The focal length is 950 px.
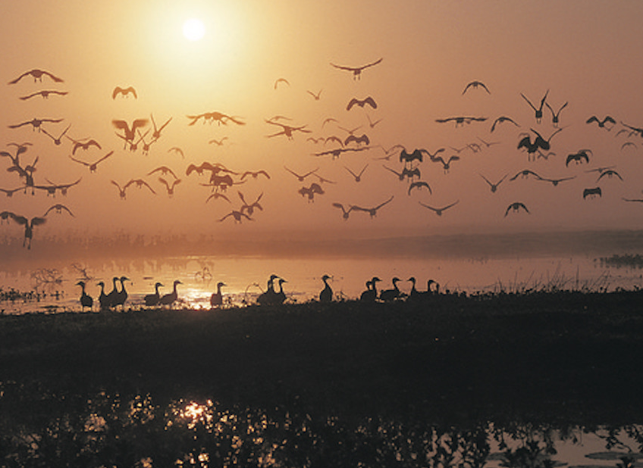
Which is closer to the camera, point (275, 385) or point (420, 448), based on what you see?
point (420, 448)

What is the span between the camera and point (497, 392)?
745 inches

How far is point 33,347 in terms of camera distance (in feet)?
82.1

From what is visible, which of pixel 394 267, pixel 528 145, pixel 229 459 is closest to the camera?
pixel 229 459

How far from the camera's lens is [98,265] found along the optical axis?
67.9 metres

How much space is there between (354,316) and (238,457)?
42.8ft

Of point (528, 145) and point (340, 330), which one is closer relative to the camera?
point (340, 330)

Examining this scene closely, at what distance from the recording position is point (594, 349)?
2118 centimetres

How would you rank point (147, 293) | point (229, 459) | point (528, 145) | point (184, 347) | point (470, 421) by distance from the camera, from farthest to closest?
point (147, 293) → point (528, 145) → point (184, 347) → point (470, 421) → point (229, 459)

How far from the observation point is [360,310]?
88.0 feet

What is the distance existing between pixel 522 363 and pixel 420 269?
39.7 metres

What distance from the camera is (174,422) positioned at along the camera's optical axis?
1637 cm

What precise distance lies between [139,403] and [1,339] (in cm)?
909

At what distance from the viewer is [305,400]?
17.4m

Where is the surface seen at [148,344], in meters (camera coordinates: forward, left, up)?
(24.36, 4.41, -2.85)

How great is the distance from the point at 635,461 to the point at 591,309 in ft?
40.9

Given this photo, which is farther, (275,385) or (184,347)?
(184,347)

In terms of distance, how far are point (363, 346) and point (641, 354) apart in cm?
642

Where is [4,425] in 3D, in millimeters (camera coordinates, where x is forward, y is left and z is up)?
(16459, 5436, -3313)

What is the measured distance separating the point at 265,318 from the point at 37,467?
14226mm

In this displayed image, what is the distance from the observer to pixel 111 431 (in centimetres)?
1537

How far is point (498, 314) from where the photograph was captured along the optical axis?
24836mm

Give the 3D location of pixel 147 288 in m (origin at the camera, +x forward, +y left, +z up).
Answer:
(47.94, 8.70, -2.78)
